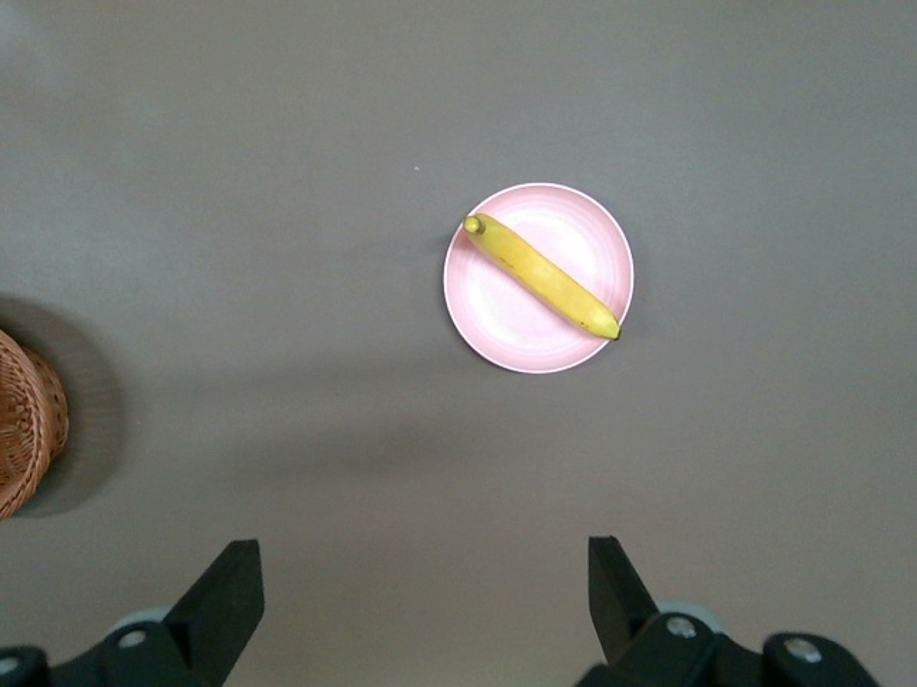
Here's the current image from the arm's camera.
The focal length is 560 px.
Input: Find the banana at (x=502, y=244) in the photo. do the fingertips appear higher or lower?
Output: Lower.
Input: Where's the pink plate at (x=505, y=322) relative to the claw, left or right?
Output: right
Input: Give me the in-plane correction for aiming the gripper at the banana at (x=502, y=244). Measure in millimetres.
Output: 54 right and 115 up
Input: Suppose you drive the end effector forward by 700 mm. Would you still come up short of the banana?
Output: Nope.
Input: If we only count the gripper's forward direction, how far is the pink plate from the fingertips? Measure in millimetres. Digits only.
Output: 444
